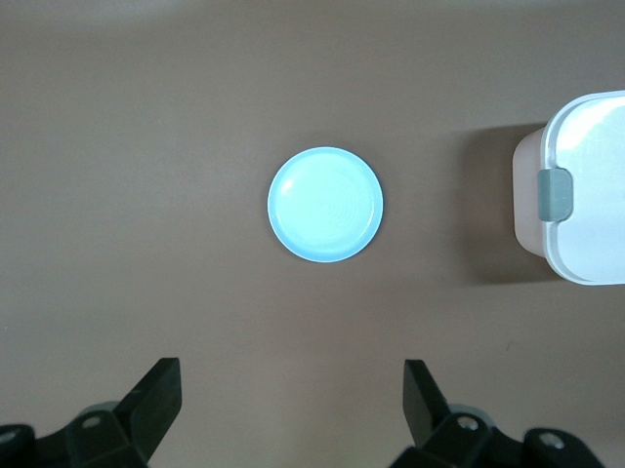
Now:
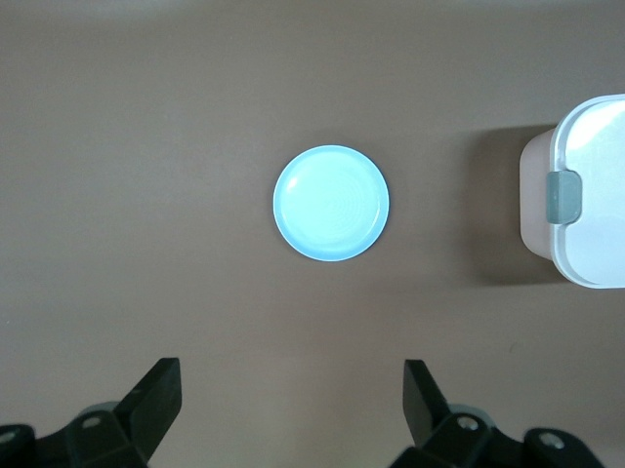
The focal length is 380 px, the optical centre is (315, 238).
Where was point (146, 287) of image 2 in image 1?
[144, 290]
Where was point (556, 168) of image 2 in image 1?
[547, 166]
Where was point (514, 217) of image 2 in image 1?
[508, 216]
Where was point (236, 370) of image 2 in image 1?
[234, 373]
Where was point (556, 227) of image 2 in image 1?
[548, 225]
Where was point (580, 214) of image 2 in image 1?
[572, 212]
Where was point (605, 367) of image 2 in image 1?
[603, 364]
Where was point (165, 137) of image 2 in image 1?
[160, 142]
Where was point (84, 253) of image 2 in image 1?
[82, 257]
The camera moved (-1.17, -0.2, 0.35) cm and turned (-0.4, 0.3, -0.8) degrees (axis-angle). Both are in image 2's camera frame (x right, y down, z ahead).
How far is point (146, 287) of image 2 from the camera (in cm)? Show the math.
In image 1: (144, 290)
Lens distortion: small
Without the rotation = (144, 290) rotated by (0.4, -0.3, 0.8) degrees = (141, 285)
Shift in x = 141 - 146 = -5 px, too small to triangulate
Estimated depth ~ 65.1 cm
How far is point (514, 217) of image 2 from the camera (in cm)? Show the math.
In image 1: (508, 216)
Lens distortion: small
Without the rotation = (508, 216) rotated by (0.4, -0.3, 0.8) degrees = (506, 216)
Shift in x = 506 - 514 = -8 px, too small to triangulate
Estimated depth ~ 62.0 cm
